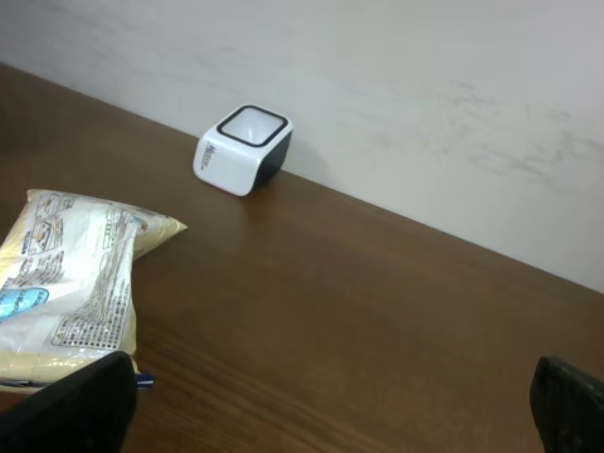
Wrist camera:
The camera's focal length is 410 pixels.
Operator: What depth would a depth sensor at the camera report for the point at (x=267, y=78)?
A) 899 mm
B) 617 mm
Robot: B
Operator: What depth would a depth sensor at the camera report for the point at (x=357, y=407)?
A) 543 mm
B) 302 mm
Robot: B
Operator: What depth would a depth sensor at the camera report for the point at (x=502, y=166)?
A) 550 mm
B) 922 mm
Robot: A
